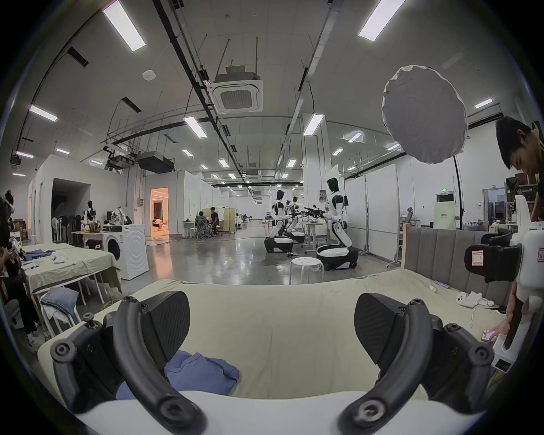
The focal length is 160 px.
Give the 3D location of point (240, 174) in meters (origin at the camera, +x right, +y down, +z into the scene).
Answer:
(-1.659, -2.274, 8.067)

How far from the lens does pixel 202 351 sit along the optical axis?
1.294 ft

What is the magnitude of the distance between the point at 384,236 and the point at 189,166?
354.36 inches

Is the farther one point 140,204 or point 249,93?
point 140,204

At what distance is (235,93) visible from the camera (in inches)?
95.10

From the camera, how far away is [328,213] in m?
2.713

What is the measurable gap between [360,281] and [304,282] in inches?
27.75

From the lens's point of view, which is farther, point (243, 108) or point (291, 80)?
point (291, 80)

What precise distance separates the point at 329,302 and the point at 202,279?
2.139 m

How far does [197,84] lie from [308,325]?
3923mm

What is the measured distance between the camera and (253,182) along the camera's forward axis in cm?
819.3

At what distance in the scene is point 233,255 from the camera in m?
3.954

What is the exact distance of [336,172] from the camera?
11.989 ft

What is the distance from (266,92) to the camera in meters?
4.455

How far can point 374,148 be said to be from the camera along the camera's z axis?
7.440m

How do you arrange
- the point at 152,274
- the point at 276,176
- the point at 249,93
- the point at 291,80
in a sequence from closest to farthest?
the point at 152,274 → the point at 249,93 → the point at 291,80 → the point at 276,176

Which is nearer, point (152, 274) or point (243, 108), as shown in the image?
point (152, 274)

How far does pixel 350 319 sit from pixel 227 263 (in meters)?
2.980

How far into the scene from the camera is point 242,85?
222.1 centimetres

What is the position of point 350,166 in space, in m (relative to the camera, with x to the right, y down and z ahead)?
(4.844, -3.235, 8.893)

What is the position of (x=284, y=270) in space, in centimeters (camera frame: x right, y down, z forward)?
(20.9, 91.7, 270.5)

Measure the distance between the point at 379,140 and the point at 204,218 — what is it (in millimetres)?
9809

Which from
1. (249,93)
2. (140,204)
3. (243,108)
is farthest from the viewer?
(140,204)
